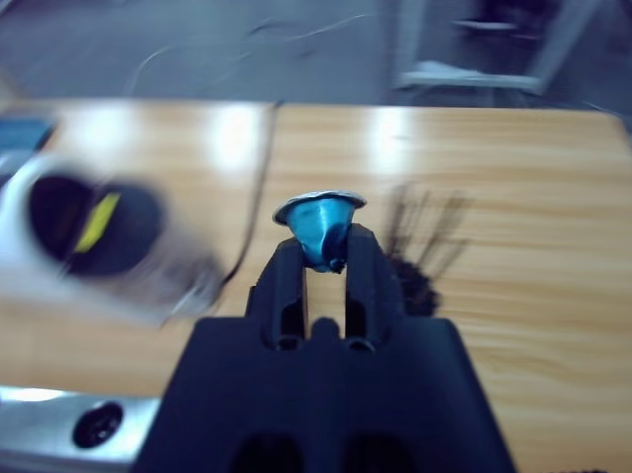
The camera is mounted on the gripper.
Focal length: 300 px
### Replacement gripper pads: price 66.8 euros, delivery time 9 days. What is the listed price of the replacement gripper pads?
66.8 euros

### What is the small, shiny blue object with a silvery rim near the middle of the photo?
It looks like a coffee capsule.

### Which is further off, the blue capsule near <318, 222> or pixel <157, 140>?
Pixel <157, 140> lies farther out.

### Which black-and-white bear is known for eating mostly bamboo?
The giant panda eats mostly bamboo.

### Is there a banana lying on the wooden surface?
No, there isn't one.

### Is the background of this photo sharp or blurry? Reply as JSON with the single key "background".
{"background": "blurry"}

